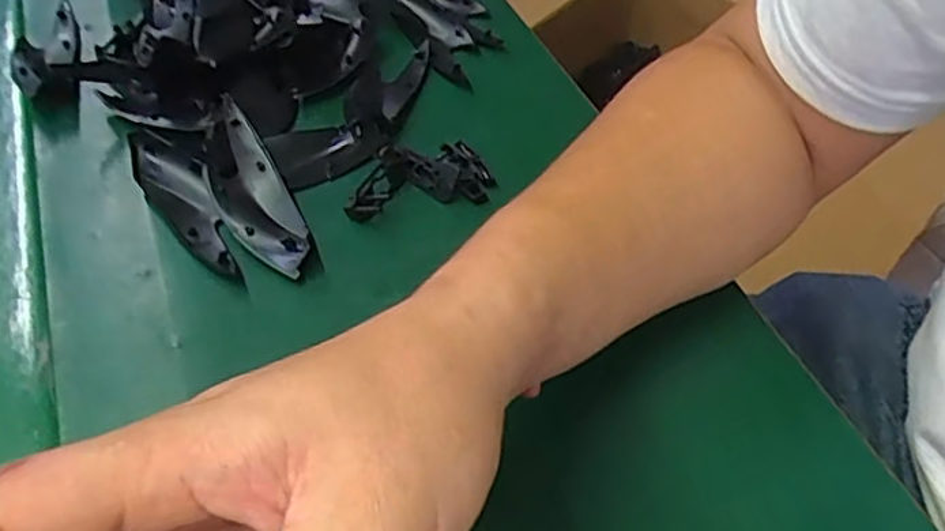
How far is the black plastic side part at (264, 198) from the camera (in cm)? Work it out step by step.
Edge pixels: (213, 122), (297, 279)
True span ~ 8.4 cm
Apparent span = sqrt((297 - 213)**2 + (279 - 122)**2) = 178 px
Focal length ~ 770 px
Depth = focal length * true span / apparent span = 770 * 8.4 / 178 = 36.3 cm
